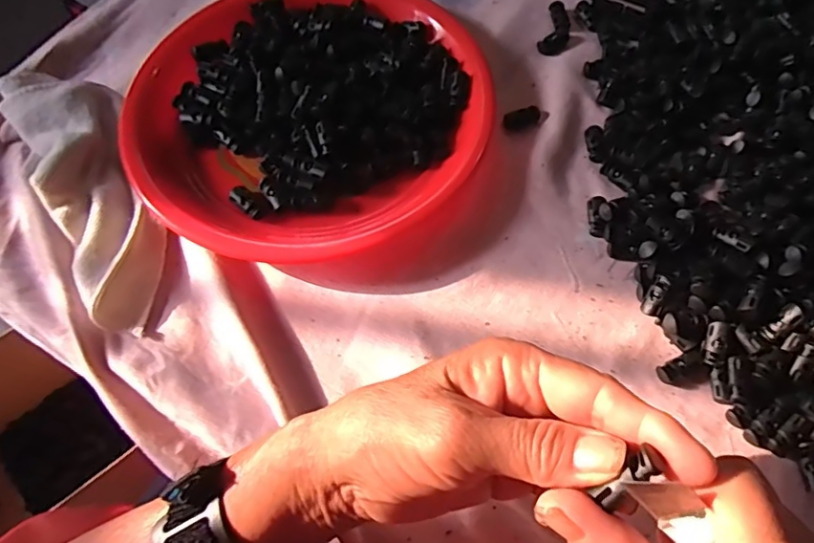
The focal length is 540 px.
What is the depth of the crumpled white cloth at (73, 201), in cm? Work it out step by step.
Edge pixels: (30, 70), (140, 334)
Real size ≈ 19.7 cm
Size in the image = √((140 - 30)² + (334 - 70)²) = 286 px
Depth = focal length · real size / size in the image = 540 · 19.7 / 286 = 37.2 cm
